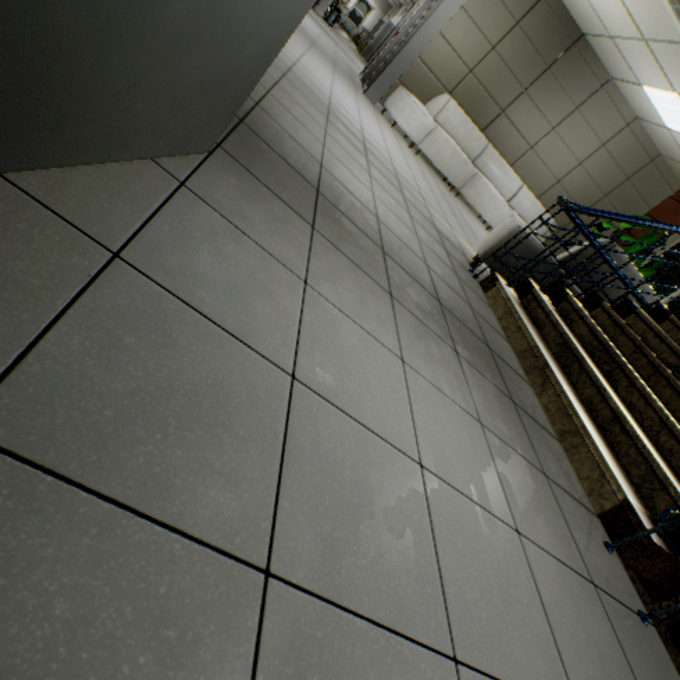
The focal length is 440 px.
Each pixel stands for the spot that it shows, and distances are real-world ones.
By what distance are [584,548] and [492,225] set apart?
844cm

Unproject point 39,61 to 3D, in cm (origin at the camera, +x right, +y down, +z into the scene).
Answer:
(-48, -44, 68)

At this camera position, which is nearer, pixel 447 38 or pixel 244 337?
pixel 244 337

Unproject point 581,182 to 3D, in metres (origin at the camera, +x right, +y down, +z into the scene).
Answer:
(5.12, -3.34, 9.78)

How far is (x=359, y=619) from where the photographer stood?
2.70ft

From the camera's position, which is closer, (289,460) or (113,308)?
(113,308)

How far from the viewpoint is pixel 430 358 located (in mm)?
2005

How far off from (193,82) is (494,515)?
1557mm

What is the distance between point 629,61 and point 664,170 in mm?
3086

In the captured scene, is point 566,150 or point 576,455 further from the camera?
point 566,150

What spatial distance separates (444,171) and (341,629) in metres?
9.05

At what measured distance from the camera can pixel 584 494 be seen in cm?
244

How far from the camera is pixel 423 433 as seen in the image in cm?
149

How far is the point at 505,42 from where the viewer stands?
828 cm

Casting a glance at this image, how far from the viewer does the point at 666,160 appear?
9419 millimetres

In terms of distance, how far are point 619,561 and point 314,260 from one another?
200 centimetres

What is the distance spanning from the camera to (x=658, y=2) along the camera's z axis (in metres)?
5.67

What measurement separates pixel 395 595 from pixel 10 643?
695mm

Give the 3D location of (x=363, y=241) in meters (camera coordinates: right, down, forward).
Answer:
(0.12, -0.53, 2.39)

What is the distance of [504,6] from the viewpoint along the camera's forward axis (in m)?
7.97

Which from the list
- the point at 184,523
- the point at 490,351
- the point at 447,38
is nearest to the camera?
the point at 184,523

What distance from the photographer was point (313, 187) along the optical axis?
2.34 m

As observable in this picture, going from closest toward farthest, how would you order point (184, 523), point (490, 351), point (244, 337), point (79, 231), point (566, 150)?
point (184, 523) < point (79, 231) < point (244, 337) < point (490, 351) < point (566, 150)
